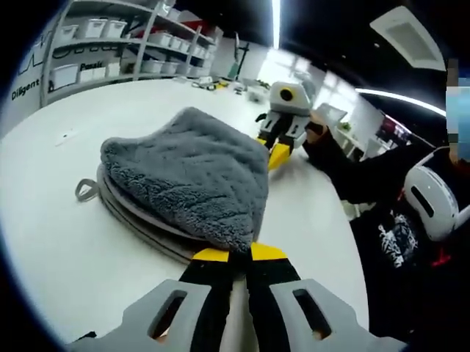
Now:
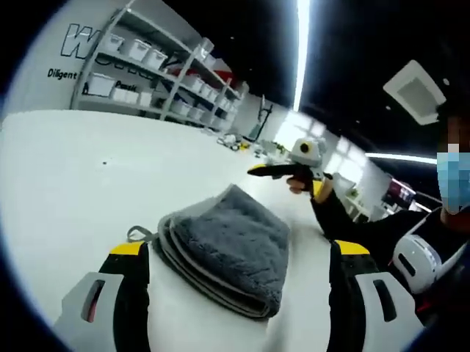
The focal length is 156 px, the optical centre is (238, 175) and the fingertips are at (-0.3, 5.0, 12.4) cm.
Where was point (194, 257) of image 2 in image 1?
[122, 191]
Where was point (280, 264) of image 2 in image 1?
[251, 191]
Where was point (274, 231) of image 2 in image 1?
[242, 151]
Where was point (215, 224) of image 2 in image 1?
[156, 149]
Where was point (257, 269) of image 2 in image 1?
[204, 197]
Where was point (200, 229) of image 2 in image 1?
[134, 156]
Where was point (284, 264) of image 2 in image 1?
[259, 192]
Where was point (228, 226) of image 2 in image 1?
[174, 148]
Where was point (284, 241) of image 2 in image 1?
[259, 163]
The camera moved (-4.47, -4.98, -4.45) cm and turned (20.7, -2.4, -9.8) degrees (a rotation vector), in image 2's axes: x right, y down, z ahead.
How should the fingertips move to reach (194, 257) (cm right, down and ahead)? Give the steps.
In image 1: (122, 191)
Lens distortion: too large to triangulate
Depth by eye ≈ 13.5 cm
Right of the camera ≈ -4.3 cm
Down from the camera ≈ 8.1 cm
Offset = (right, down, depth) - fingertips = (-4.3, 8.1, 13.5) - (-0.3, 5.0, 12.4) = (-4.0, 3.1, 1.1) cm
Between the fingers? no
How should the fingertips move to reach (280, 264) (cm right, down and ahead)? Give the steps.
In image 1: (251, 191)
Lens distortion: too large to triangulate
Depth by eye ≈ 17.2 cm
Right of the camera ≈ 5.5 cm
Down from the camera ≈ 11.5 cm
Offset = (right, down, depth) - fingertips = (5.5, 11.5, 17.2) - (-0.3, 5.0, 12.4) = (5.8, 6.5, 4.8) cm
Between the fingers? no
